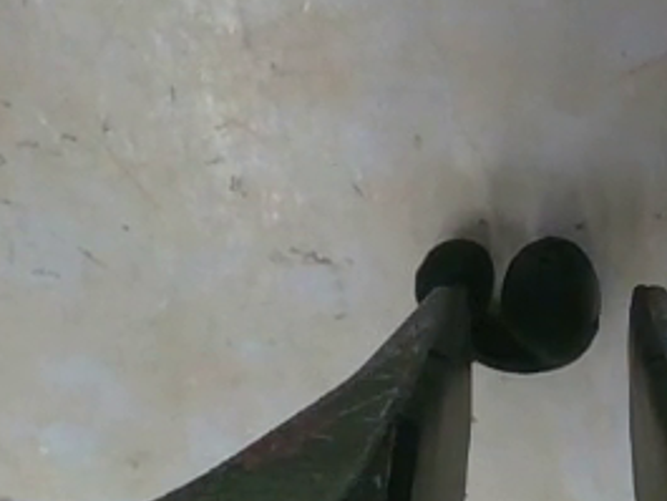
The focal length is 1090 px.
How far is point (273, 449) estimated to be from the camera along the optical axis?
0.313 ft

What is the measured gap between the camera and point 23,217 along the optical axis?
0.627 ft

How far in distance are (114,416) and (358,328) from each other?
0.166ft

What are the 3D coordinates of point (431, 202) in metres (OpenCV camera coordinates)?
(0.015, -0.007, 0.163)

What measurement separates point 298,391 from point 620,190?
0.215ft

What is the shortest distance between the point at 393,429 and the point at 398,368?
17 mm

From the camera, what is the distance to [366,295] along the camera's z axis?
174mm

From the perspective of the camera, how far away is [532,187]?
0.156m

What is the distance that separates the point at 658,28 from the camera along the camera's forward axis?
0.457ft

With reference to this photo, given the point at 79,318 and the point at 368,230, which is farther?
the point at 79,318

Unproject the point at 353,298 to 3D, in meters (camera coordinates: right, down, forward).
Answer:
(0.004, 0.007, 0.175)

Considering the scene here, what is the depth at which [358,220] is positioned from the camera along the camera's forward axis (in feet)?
0.554

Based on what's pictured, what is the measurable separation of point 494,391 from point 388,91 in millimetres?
51

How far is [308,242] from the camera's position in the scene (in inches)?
6.83

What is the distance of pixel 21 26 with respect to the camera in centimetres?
17.6

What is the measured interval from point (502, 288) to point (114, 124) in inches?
2.55

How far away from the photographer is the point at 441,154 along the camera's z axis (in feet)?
0.522

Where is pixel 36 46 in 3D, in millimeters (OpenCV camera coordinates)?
(-44, -31, 176)

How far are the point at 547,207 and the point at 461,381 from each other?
38mm
